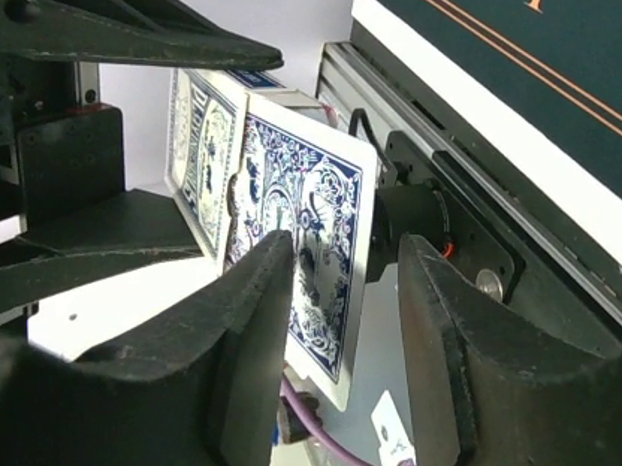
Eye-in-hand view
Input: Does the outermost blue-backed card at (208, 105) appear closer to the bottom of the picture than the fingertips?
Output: No.
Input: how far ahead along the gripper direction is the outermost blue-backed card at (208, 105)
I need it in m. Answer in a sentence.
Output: Depth-wise, along the approach, the outermost blue-backed card at (208, 105) lies in front of the fingers by 0.067 m.
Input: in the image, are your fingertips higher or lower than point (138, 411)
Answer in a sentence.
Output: In the image, the fingertips appear higher than point (138, 411).
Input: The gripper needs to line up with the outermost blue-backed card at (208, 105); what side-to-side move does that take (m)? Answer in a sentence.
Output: Measured sideways from the fingers, the position of the outermost blue-backed card at (208, 105) is 0.049 m to the left.
